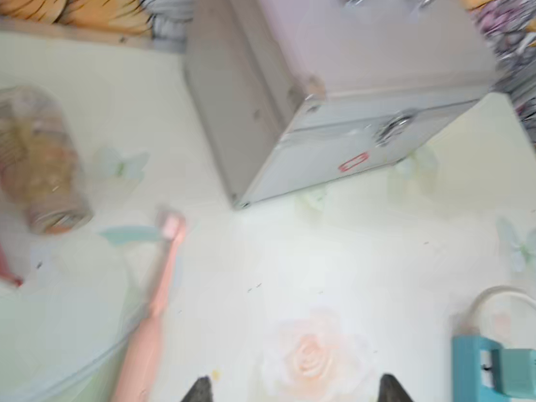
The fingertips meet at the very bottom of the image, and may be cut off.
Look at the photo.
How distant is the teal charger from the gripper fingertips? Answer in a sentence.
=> The gap from the gripper tips to the teal charger is around 335 millimeters.
